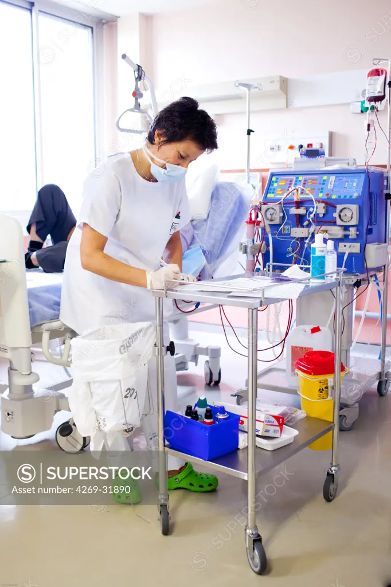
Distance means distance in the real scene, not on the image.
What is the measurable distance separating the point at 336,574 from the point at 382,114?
3198mm

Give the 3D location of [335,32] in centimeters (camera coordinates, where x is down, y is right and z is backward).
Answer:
(-191, 102, -405)

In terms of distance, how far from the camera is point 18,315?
6.91 feet

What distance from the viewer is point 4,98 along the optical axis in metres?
4.43

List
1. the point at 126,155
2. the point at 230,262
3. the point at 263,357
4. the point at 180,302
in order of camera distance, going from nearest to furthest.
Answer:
the point at 126,155 < the point at 180,302 < the point at 230,262 < the point at 263,357

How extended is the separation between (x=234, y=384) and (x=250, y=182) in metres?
1.44

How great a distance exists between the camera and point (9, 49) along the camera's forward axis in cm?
447

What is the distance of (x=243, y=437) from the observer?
178 centimetres

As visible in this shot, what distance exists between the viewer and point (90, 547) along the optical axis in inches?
67.8

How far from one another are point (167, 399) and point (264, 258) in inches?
42.9

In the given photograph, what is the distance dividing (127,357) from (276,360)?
2.14 metres

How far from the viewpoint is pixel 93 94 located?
532 cm

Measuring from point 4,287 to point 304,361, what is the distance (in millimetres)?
1187

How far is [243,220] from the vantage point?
3.13 meters

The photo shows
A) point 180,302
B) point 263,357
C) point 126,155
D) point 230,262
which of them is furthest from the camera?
point 263,357

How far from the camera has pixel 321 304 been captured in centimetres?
285

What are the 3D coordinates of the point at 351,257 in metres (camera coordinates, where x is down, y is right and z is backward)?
(-0.17, 0.75, -2.67)

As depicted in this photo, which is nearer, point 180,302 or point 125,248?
point 125,248

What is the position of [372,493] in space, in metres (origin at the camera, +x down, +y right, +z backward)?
(0.74, 0.65, -2.04)

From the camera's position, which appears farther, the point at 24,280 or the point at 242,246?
the point at 242,246

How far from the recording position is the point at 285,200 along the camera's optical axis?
9.11 ft

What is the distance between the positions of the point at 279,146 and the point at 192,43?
133 cm

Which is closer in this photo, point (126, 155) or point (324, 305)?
point (126, 155)
